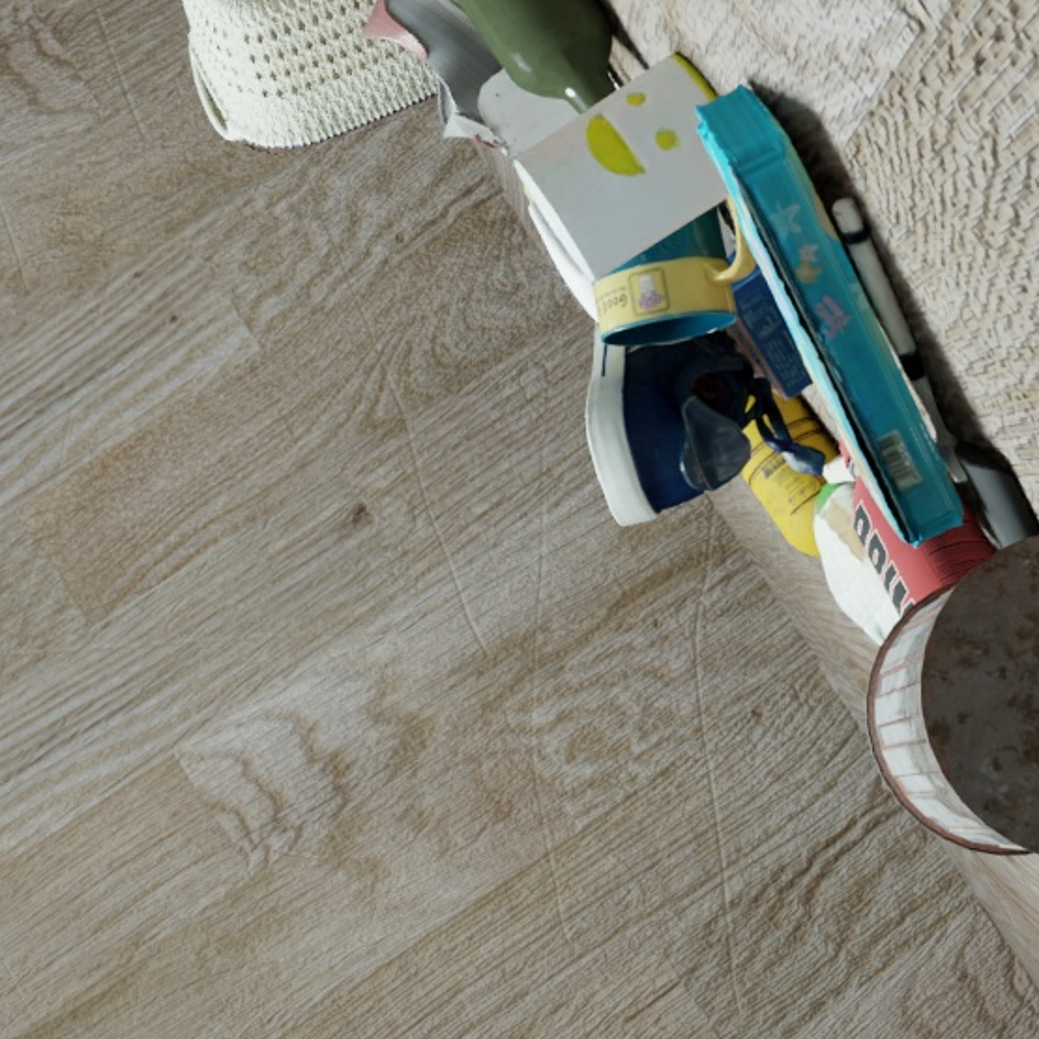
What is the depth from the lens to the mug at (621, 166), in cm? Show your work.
Opposite edges: (535, 205), (713, 95)
Physical size across the view ≈ 11.4 cm
Size in pixels = √((713 - 535)² + (205 - 95)²) = 209 px
Focal length ≈ 1720 px
Distance from the camera = focal length · physical size / size in pixels = 1720 · 11.4 / 209 = 93.8 cm
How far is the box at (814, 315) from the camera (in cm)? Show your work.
Opposite edges: (723, 96), (933, 537)
Physical size across the view ≈ 23.5 cm
Size in pixels = √((933 - 723)² + (537 - 96)²) = 488 px
Distance from the camera = focal length · physical size / size in pixels = 1720 · 23.5 / 488 = 82.8 cm
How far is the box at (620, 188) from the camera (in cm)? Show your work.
Opposite edges: (490, 79), (596, 320)
Physical size across the view ≈ 17.1 cm
Size in pixels = √((596 - 490)² + (320 - 79)²) = 263 px
Distance from the camera = focal length · physical size / size in pixels = 1720 · 17.1 / 263 = 111.8 cm
